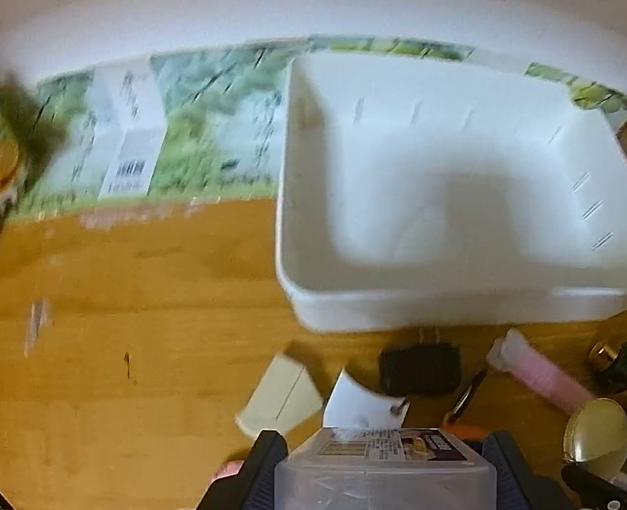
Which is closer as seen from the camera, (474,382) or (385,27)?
(474,382)

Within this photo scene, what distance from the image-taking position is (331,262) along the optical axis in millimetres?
338

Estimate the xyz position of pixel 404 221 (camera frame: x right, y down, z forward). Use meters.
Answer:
(0.079, -0.030, 0.360)

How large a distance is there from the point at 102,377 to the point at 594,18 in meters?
0.532

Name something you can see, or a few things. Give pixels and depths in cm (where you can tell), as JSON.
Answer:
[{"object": "white bin", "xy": [468, 286]}, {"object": "clear plastic box", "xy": [385, 506]}, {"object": "wooden table", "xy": [111, 408], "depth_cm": 28.3}]

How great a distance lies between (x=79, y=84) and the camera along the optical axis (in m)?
0.360

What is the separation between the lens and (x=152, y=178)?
390mm

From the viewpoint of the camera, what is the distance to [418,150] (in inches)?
15.89

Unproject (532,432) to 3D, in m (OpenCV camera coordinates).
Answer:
(0.169, 0.135, 0.269)

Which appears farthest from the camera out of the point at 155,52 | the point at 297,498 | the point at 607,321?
the point at 155,52

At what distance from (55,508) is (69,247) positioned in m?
0.232

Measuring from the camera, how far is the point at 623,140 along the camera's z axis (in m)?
0.404

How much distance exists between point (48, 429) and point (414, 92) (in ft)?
1.470

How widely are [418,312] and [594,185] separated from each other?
0.255 metres

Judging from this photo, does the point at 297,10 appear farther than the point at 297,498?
Yes

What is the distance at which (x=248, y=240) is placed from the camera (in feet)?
1.157

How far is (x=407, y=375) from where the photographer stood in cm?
27.3

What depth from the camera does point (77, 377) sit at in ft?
0.967
